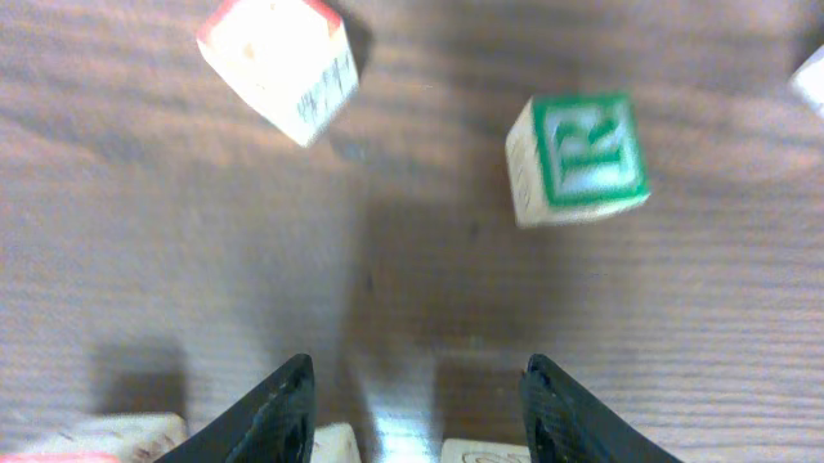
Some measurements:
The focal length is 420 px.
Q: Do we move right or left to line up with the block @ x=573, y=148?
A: Going by the photo, right.
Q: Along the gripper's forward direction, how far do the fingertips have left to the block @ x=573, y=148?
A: 3.7 cm from the fingertips.
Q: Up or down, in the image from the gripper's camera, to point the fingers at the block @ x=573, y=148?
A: I'd say up.
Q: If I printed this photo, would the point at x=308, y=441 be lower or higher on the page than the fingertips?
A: The point at x=308, y=441 is lower in the photo.
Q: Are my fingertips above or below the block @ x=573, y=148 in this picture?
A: In the picture, the fingertips are below the block @ x=573, y=148.
